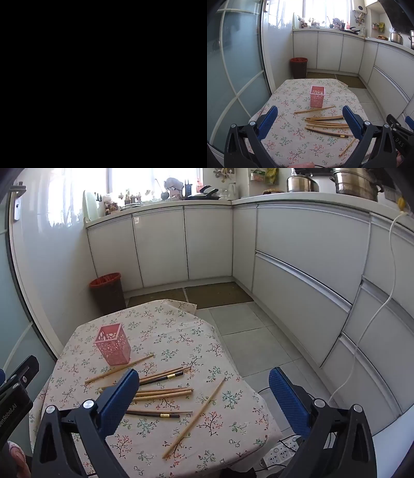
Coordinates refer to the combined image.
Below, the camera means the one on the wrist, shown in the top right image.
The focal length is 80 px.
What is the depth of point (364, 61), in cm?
109.2
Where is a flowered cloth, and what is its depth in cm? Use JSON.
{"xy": [287, 135], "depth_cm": 29.1}
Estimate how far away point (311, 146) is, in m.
0.255
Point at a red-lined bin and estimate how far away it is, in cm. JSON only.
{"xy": [299, 67], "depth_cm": 110.8}
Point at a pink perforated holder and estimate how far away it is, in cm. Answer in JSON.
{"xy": [317, 96], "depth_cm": 40.2}
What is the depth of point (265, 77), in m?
0.468
